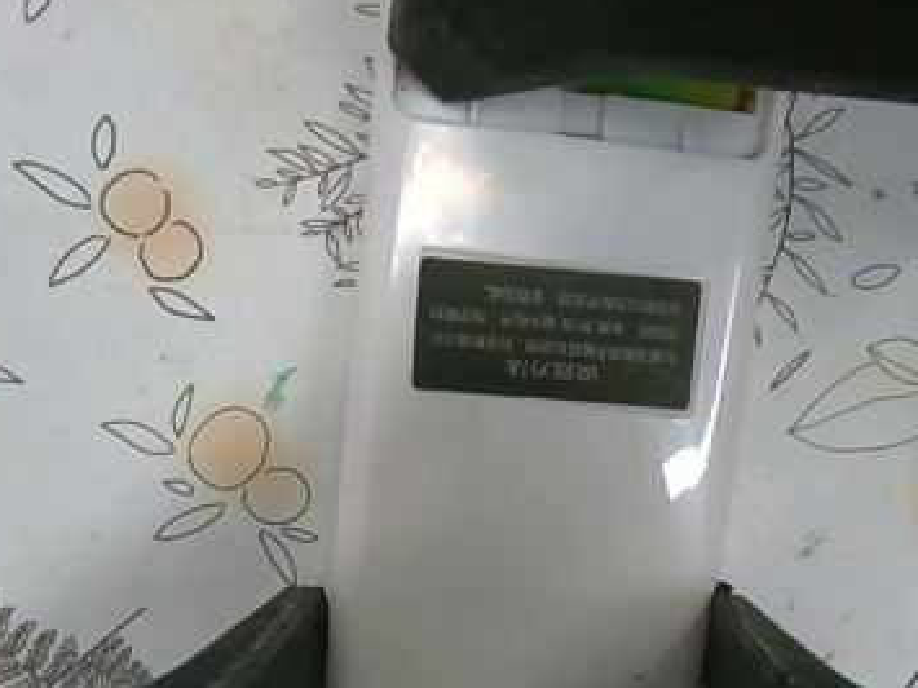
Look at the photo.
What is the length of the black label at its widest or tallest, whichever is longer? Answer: Looks like 35 mm.
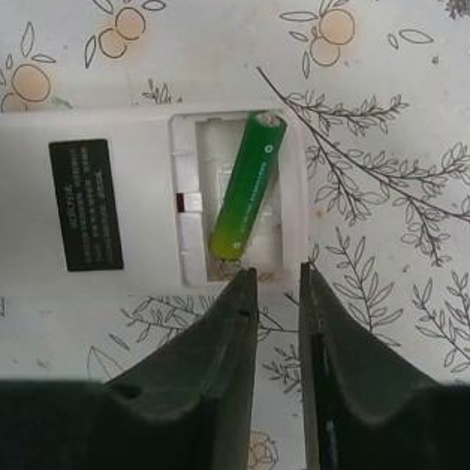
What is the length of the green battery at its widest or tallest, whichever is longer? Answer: Looks like 43 mm.
